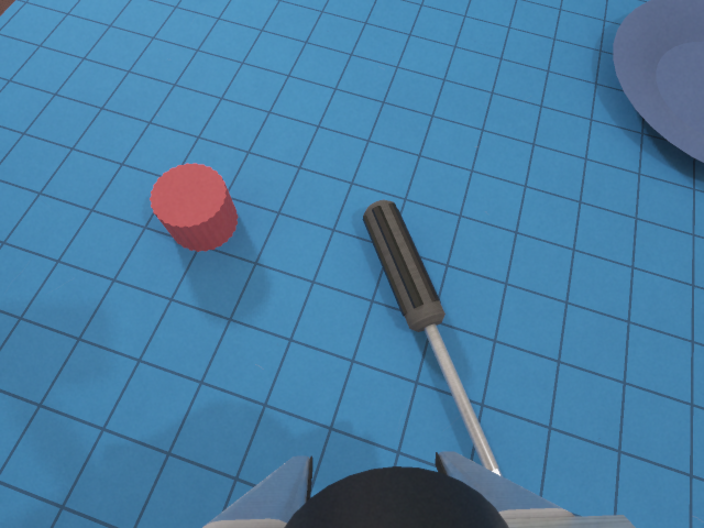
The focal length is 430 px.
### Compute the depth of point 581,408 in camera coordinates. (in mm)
Roughly 225mm.

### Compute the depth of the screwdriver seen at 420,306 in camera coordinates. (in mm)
Roughly 222mm.

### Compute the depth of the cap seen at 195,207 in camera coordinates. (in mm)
Roughly 228mm.

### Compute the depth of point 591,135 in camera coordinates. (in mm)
Roughly 296mm.

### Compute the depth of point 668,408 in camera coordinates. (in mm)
Roughly 226mm.

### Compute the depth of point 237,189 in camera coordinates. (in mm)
Roughly 269mm.

